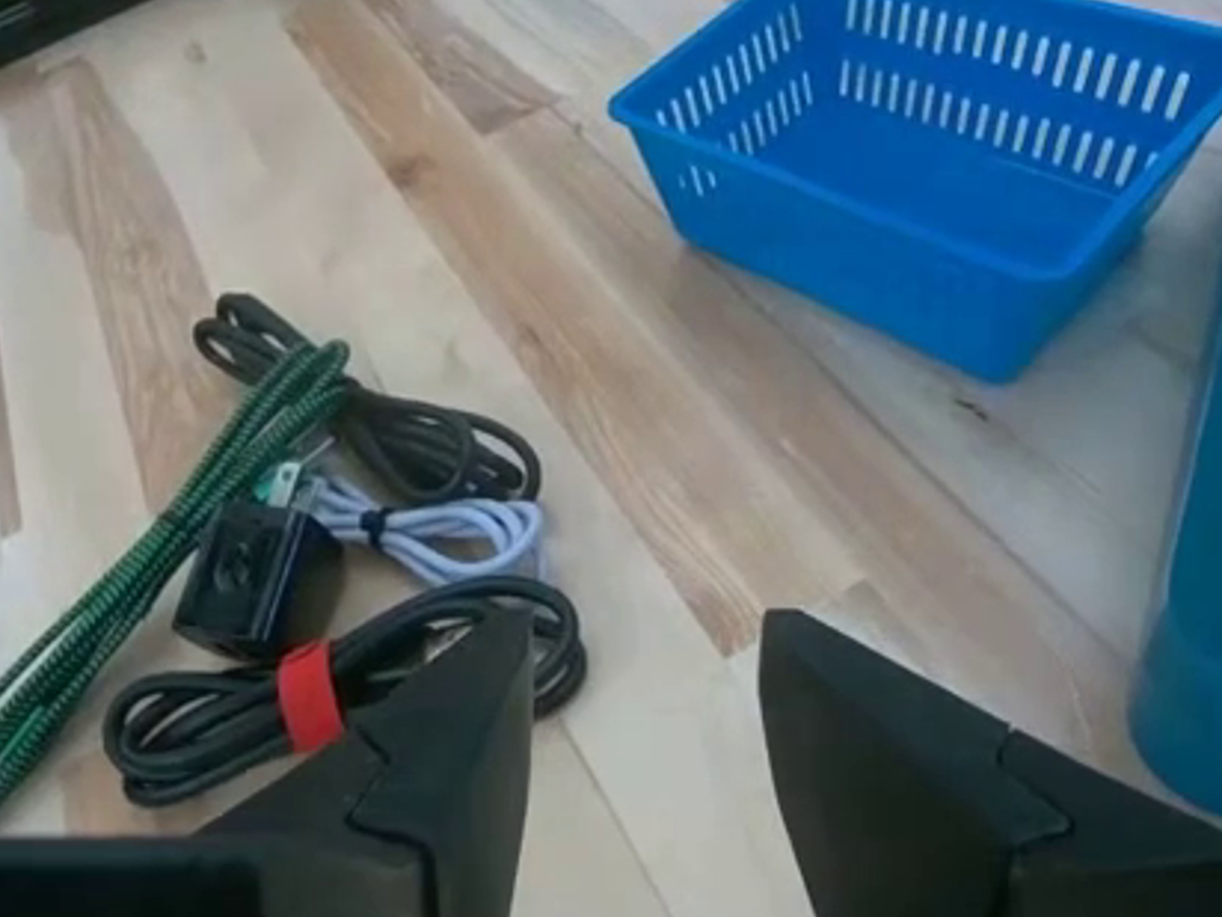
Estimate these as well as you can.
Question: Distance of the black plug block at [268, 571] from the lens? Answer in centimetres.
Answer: About 26.1 centimetres

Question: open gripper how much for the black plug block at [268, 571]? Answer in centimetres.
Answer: About 4.0 centimetres

